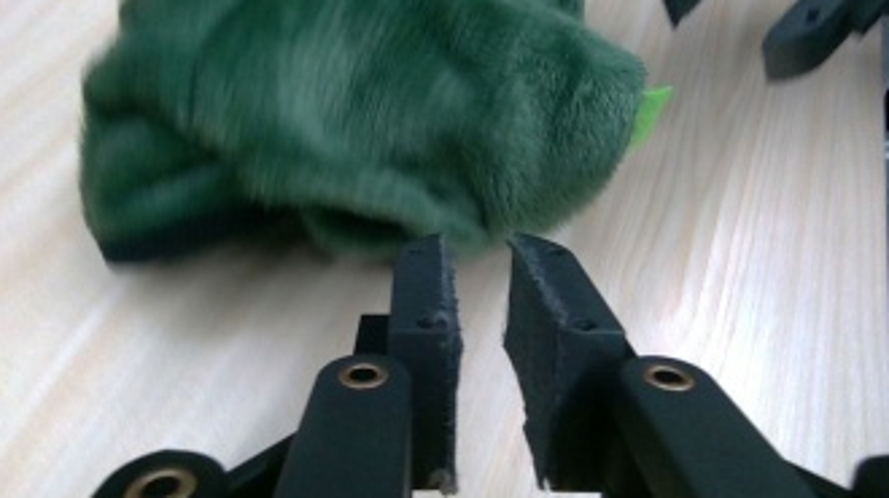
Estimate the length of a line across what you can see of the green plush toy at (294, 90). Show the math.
Physical size ≈ 15.0 cm
Opposite edges: (85, 95), (640, 83)
Apparent size = √((640 − 85)² + (95 − 83)²) = 555 px
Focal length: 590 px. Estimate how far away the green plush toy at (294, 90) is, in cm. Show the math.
Distance = focal length × physical size / apparent size = 590 × 15.0 / 555 = 15.9 cm
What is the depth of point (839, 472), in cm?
16.2
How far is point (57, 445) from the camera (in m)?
0.152
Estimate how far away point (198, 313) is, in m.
0.175
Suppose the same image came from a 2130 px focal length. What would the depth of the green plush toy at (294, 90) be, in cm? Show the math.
Distance = focal length × physical size / apparent size = 2130 × 15.0 / 555 = 57.6 cm
